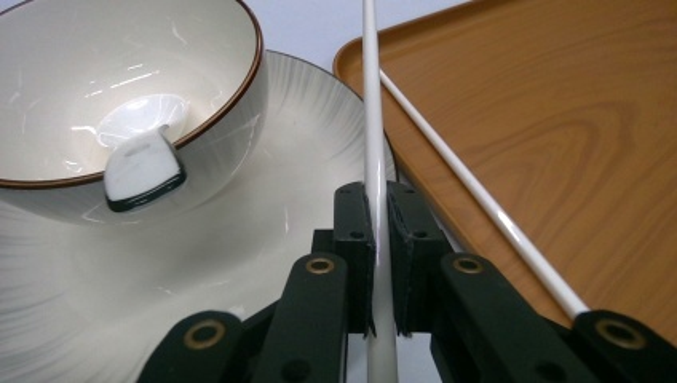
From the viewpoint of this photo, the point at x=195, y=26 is 16 cm away.
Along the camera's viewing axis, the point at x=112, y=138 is 16 cm out.
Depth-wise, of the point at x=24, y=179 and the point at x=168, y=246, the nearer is the point at x=24, y=179.
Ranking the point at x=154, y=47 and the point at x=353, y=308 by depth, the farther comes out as the point at x=154, y=47.
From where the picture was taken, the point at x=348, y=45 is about 22 cm away.
